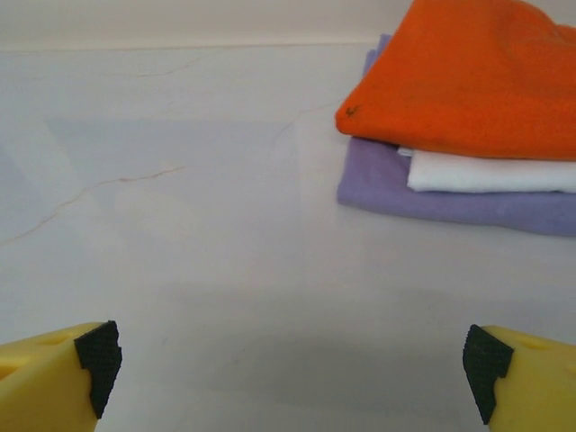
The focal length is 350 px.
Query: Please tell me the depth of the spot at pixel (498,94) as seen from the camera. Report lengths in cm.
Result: 18.4 cm.
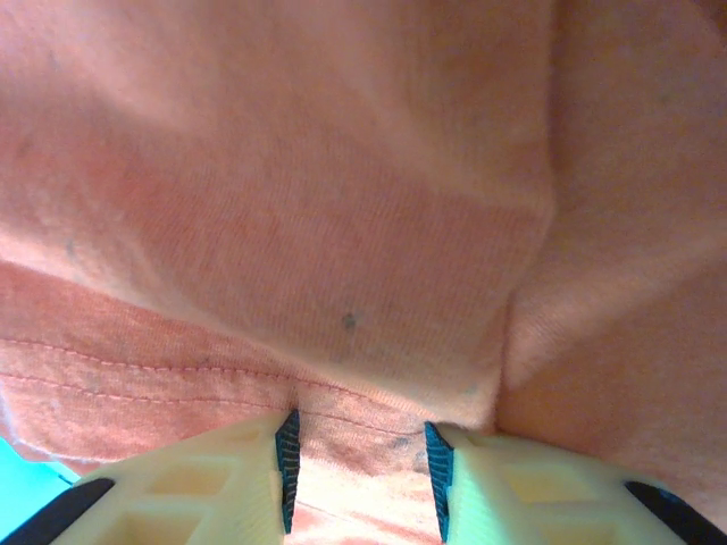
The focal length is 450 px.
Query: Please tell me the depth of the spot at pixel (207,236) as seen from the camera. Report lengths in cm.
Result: 7.9 cm.
